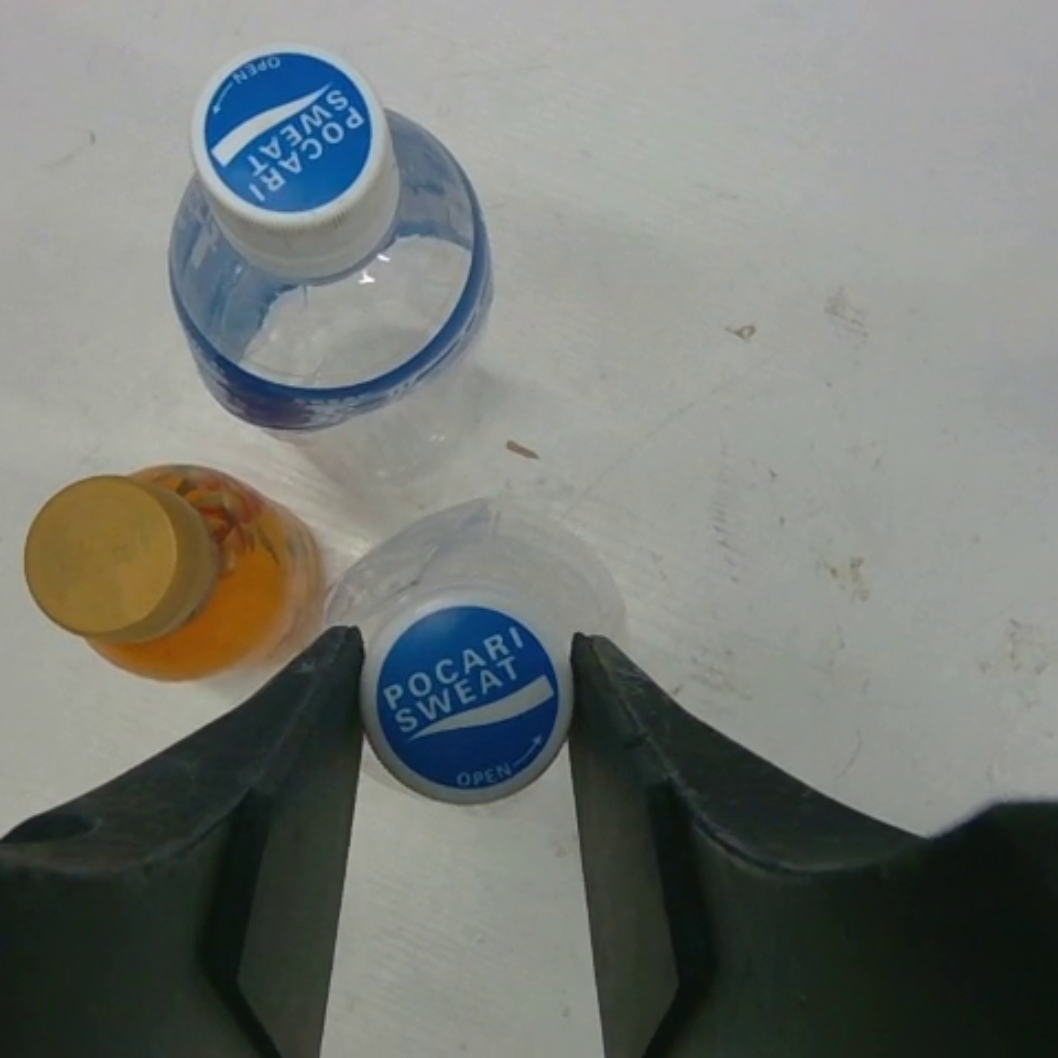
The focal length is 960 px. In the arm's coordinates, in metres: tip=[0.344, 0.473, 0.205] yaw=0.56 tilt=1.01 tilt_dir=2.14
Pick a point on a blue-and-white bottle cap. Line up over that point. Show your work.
Blue-and-white bottle cap: pixel (466, 699)
Where the gripper would land: (462, 644)
Gap right in the picture ≈ 0.001 m
Gap up in the picture ≈ -0.008 m
Picture right, in the arm's axes = (cos(yaw), sin(yaw)) = (cos(0.56), sin(0.56)) = (0.847, 0.531)
Picture up, in the arm's axes = (-sin(yaw), cos(yaw)) = (-0.531, 0.847)
Move = gap right · picture right + gap up · picture up = 0.001 · (0.847, 0.531) + (-0.008) · (-0.531, 0.847) = (0.005, -0.006) m
New position = tip + move = (0.344, 0.473) + (0.005, -0.006) = (0.349, 0.467) m
Length of the move = √(0.005² + (-0.006)²) = 0.008 m
Lined up to begin with (within 0.02 m)? 0.008 < 0.02, so yes
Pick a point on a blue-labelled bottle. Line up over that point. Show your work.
Blue-labelled bottle: pixel (329, 329)
Where the gripper would land: (462, 644)
Gap right in the picture ≈ -0.025 m
Gap up in the picture ≈ 0.057 m
Picture right, in the arm's axes = (cos(yaw), sin(yaw)) = (cos(0.56), sin(0.56)) = (0.847, 0.531)
Picture up, in the arm's axes = (-sin(yaw), cos(yaw)) = (-0.531, 0.847)
Move = gap right · picture right + gap up · picture up = -0.025 · (0.847, 0.531) + 0.057 · (-0.531, 0.847) = (-0.051, 0.035) m
New position = tip + move = (0.344, 0.473) + (-0.051, 0.035) = (0.293, 0.508) m
Length of the move = √((-0.051)² + 0.035²) = 0.062 m
Lined up to begin with (within 0.02 m)? 0.062 ≥ 0.02, so no
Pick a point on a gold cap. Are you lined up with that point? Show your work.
Gold cap: pixel (106, 556)
Where the gripper would land: (462, 644)
Gap right in the picture ≈ -0.086 m
Gap up in the picture ≈ 0.021 m
Picture right, in the arm's axes = (cos(yaw), sin(yaw)) = (cos(0.56), sin(0.56)) = (0.847, 0.531)
Picture up, in the arm's axes = (-sin(yaw), cos(yaw)) = (-0.531, 0.847)
Move = gap right · picture right + gap up · picture up = -0.086 · (0.847, 0.531) + 0.021 · (-0.531, 0.847) = (-0.084, -0.028) m
New position = tip + move = (0.344, 0.473) + (-0.084, -0.028) = (0.260, 0.445) m
Length of the move = √((-0.084)² + (-0.028)²) = 0.089 m
Lined up (within 0.02 m)? 0.089 ≥ 0.02, so no
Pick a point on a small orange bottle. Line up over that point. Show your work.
Small orange bottle: pixel (217, 596)
Where the gripper would land: (462, 644)
Gap right in the picture ≈ -0.068 m
Gap up in the picture ≈ 0.014 m
Picture right, in the arm's axes = (cos(yaw), sin(yaw)) = (cos(0.56), sin(0.56)) = (0.847, 0.531)
Picture up, in the arm's axes = (-sin(yaw), cos(yaw)) = (-0.531, 0.847)
Move = gap right · picture right + gap up · picture up = -0.068 · (0.847, 0.531) + 0.014 · (-0.531, 0.847) = (-0.065, -0.024) m
New position = tip + move = (0.344, 0.473) + (-0.065, -0.024) = (0.279, 0.449) m
Length of the move = √((-0.065)² + (-0.024)²) = 0.069 m
Lined up to begin with (within 0.02 m)? 0.069 ≥ 0.02, so no
